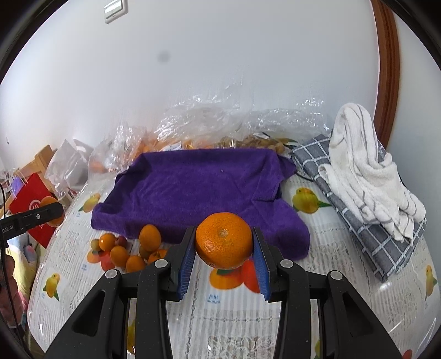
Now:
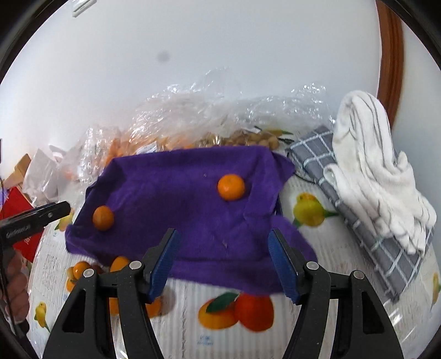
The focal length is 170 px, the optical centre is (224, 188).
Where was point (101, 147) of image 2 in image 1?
[130, 143]
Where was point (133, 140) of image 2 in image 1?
[161, 139]
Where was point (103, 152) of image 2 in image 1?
[132, 147]
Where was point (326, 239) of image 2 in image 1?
[319, 222]
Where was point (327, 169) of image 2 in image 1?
[322, 167]
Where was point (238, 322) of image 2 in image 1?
[243, 284]
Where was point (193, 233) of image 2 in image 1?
[210, 212]
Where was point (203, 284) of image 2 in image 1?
hidden
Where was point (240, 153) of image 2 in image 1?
[251, 154]
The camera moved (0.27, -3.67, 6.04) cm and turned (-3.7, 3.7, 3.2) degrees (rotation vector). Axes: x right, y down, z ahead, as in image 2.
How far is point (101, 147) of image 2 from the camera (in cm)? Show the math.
Match in image 1: (130, 143)
Lens distortion: too large to triangulate
Estimated depth ≈ 31.6 cm
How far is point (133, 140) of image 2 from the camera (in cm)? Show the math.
Match in image 1: (161, 139)
Lens distortion: too large to triangulate
Estimated depth ≈ 32.2 cm
